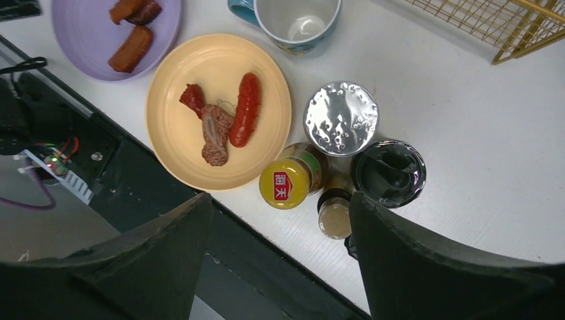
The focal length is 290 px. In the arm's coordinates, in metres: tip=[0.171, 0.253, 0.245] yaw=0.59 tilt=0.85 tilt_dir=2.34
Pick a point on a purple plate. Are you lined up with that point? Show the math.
Purple plate: at (90, 38)
Where the gripper would land if it went straight down: (293, 187)
Error right in the image ≈ -0.329 m
Error up in the image ≈ 0.189 m
Image right, in the arm's axes = (cos(yaw), sin(yaw)) = (cos(0.59), sin(0.59)) = (0.831, 0.556)
Image up, in the arm's axes = (-sin(yaw), cos(yaw)) = (-0.556, 0.831)
Move = error right * image right + error up * image up = -0.329 * (0.831, 0.556) + 0.189 * (-0.556, 0.831) = (-0.378, -0.026) m
Goal = tip + move = (0.171, 0.253) + (-0.378, -0.026) = (-0.207, 0.227) m
Length of the move = sqrt((-0.378)^2 + (-0.026)^2) = 0.379 m
Lined up (within 0.02 m)? 0.379 >= 0.02, so no
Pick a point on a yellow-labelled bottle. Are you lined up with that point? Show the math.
Yellow-labelled bottle: at (295, 176)
Where the gripper would land if it went straight down: (293, 187)
Error right in the image ≈ 0.001 m
Error up in the image ≈ 0.007 m
Image right, in the arm's axes = (cos(yaw), sin(yaw)) = (cos(0.59), sin(0.59)) = (0.831, 0.556)
Image up, in the arm's axes = (-sin(yaw), cos(yaw)) = (-0.556, 0.831)
Move = error right * image right + error up * image up = 0.001 * (0.831, 0.556) + 0.007 * (-0.556, 0.831) = (-0.003, 0.006) m
Goal = tip + move = (0.171, 0.253) + (-0.003, 0.006) = (0.168, 0.259) m
Length of the move = sqrt((-0.003)^2 + 0.006^2) = 0.007 m
Lined up (within 0.02 m)? 0.007 < 0.02, so yes
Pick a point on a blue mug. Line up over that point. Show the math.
Blue mug: at (297, 23)
Where the gripper would land if it went straight down: (293, 187)
Error right in the image ≈ -0.026 m
Error up in the image ≈ 0.184 m
Image right, in the arm's axes = (cos(yaw), sin(yaw)) = (cos(0.59), sin(0.59)) = (0.831, 0.556)
Image up, in the arm's axes = (-sin(yaw), cos(yaw)) = (-0.556, 0.831)
Move = error right * image right + error up * image up = -0.026 * (0.831, 0.556) + 0.184 * (-0.556, 0.831) = (-0.124, 0.138) m
Goal = tip + move = (0.171, 0.253) + (-0.124, 0.138) = (0.047, 0.391) m
Length of the move = sqrt((-0.124)^2 + 0.138^2) = 0.186 m
Lined up already (within 0.02 m)? 0.186 >= 0.02, so no
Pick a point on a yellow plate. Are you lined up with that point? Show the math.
Yellow plate: at (210, 61)
Where the gripper would land if it went straight down: (293, 187)
Error right in the image ≈ -0.141 m
Error up in the image ≈ 0.141 m
Image right, in the arm's axes = (cos(yaw), sin(yaw)) = (cos(0.59), sin(0.59)) = (0.831, 0.556)
Image up, in the arm's axes = (-sin(yaw), cos(yaw)) = (-0.556, 0.831)
Move = error right * image right + error up * image up = -0.141 * (0.831, 0.556) + 0.141 * (-0.556, 0.831) = (-0.196, 0.039) m
Goal = tip + move = (0.171, 0.253) + (-0.196, 0.039) = (-0.025, 0.292) m
Length of the move = sqrt((-0.196)^2 + 0.039^2) = 0.200 m
Lined up (within 0.02 m)? 0.200 >= 0.02, so no
